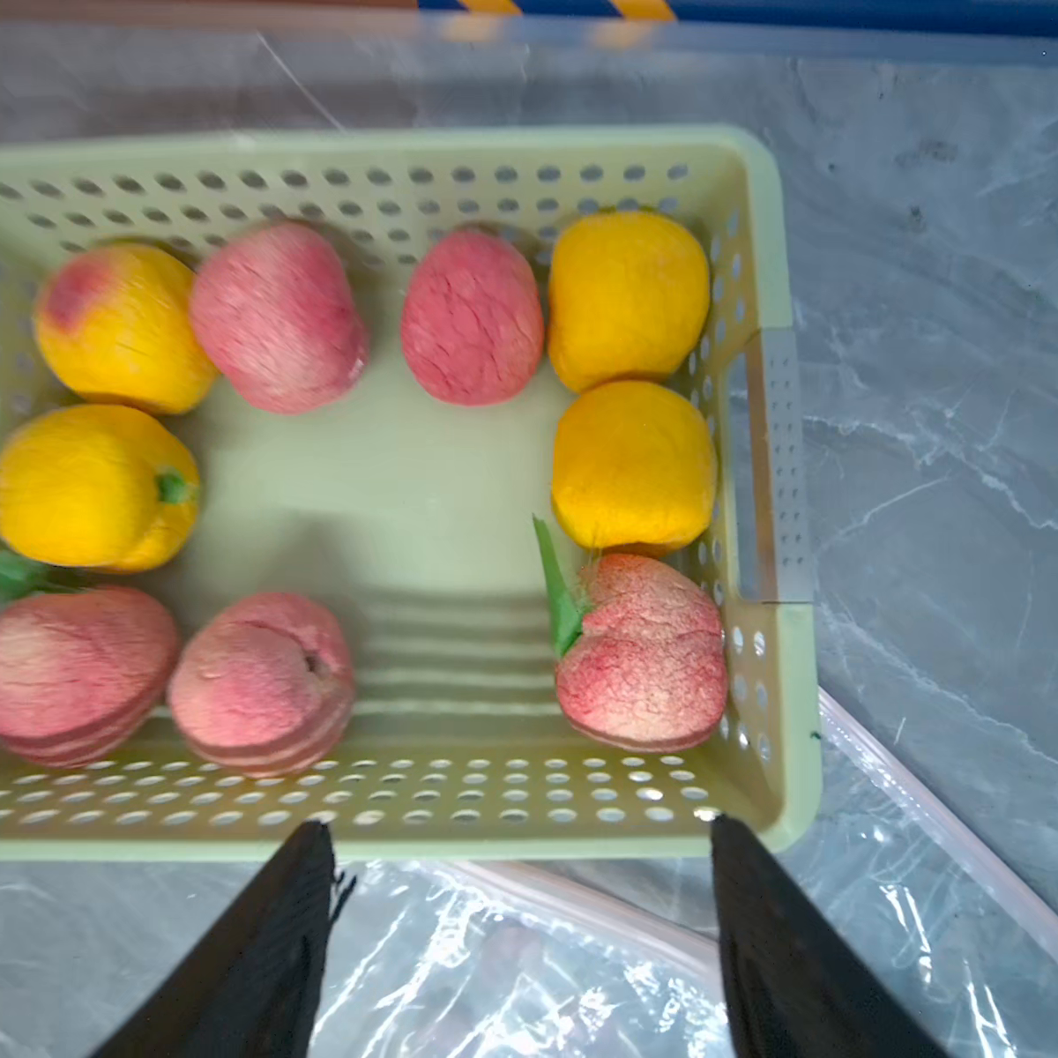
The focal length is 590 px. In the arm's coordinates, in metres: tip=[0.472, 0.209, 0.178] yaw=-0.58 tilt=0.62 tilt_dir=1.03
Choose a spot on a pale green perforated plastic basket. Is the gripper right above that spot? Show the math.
Pale green perforated plastic basket: at (325, 175)
Going straight down, the gripper lands at: (533, 707)
Offset right in the picture ≈ -0.074 m
Offset up in the picture ≈ 0.180 m
Picture right, in the arm's axes = (cos(yaw), sin(yaw)) = (cos(-0.58), sin(-0.58)) = (0.836, -0.548)
Picture up, in the arm's axes = (-sin(yaw), cos(yaw)) = (0.548, 0.836)
Move = offset right · picture right + offset up · picture up = -0.074 · (0.836, -0.548) + 0.180 · (0.548, 0.836) = (0.037, 0.191) m
New position = tip + move = (0.472, 0.209) + (0.037, 0.191) = (0.509, 0.400) m
Distance to move = √(0.037² + 0.191²) = 0.195 m
Lined up (within 0.02 m)? 0.195 ≥ 0.02, so no
